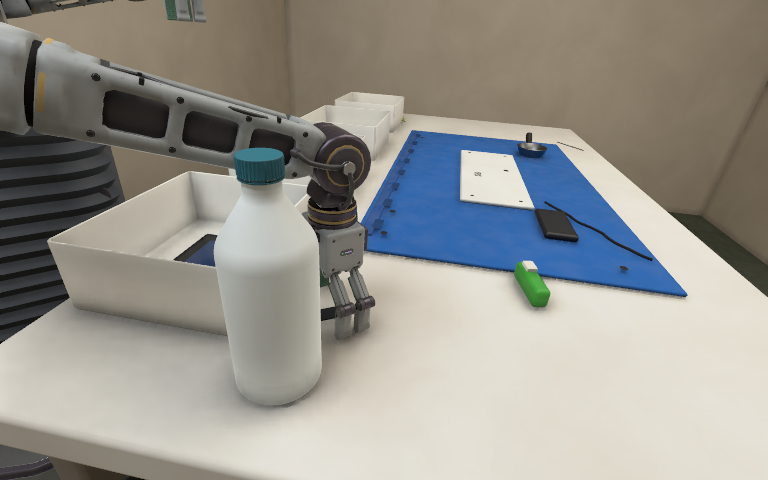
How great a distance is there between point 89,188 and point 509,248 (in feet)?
2.797

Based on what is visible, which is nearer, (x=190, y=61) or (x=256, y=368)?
(x=256, y=368)

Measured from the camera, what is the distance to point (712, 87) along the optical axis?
261.4 cm

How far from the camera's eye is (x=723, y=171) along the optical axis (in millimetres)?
2830

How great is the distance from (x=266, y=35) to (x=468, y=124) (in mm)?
1676

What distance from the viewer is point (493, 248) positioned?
756 mm

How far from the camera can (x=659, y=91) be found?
267.9 cm

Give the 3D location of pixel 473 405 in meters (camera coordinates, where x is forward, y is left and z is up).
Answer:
(0.442, -0.103, -0.190)

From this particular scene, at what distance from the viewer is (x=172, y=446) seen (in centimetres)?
37.9

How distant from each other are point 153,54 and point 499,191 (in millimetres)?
1643

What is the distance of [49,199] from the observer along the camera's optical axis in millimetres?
747

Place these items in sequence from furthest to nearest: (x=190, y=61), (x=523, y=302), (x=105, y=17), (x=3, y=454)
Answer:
(x=190, y=61)
(x=105, y=17)
(x=3, y=454)
(x=523, y=302)

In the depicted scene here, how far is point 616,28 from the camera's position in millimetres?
2560

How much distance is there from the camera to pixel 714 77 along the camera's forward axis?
2.587 m

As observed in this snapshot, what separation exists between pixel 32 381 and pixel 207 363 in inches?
7.27

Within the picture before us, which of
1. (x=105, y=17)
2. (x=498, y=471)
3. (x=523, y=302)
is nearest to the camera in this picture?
(x=498, y=471)

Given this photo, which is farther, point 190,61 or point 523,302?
point 190,61

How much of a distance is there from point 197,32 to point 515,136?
166.6 centimetres

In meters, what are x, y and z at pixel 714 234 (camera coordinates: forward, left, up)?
(2.708, -2.326, 0.039)

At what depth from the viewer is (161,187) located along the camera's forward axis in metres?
0.681

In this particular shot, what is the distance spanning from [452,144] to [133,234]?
1132 millimetres

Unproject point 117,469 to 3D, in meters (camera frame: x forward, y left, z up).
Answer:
(0.400, 0.277, -0.239)

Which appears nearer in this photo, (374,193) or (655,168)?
(374,193)
